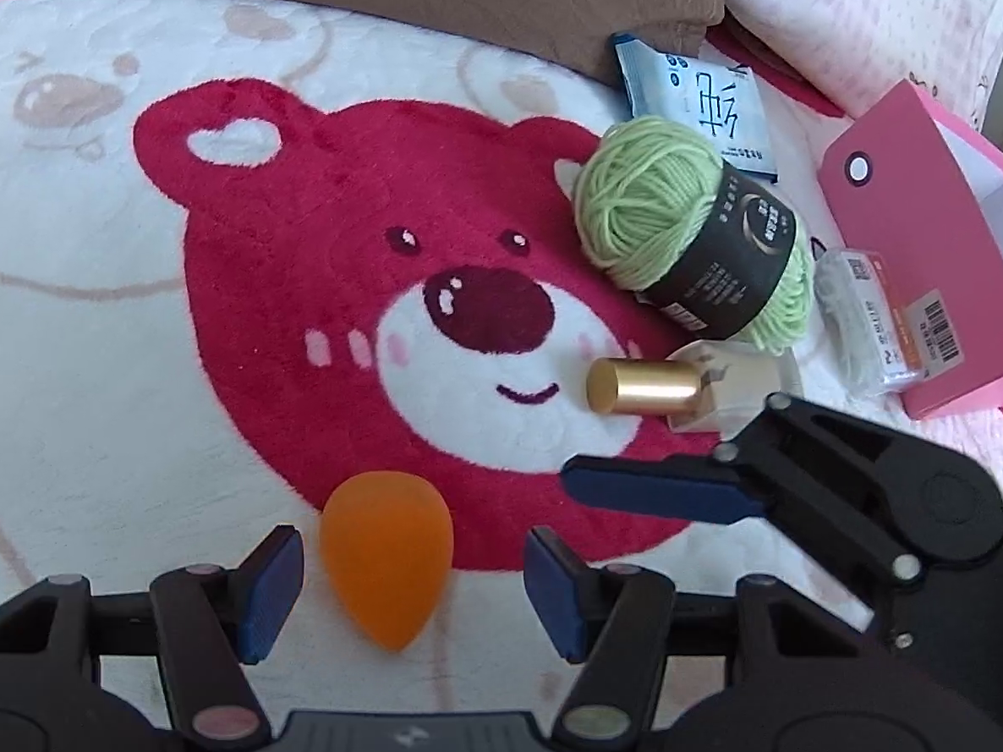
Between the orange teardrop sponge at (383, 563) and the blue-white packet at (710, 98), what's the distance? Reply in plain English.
Roughly 32.0 centimeters.
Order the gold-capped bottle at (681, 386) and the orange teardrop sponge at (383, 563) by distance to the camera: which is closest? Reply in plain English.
The orange teardrop sponge, I think.
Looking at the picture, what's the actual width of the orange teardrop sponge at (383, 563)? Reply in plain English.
roughly 3.9 centimeters
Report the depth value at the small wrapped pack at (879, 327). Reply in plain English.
Roughly 29.3 centimeters.
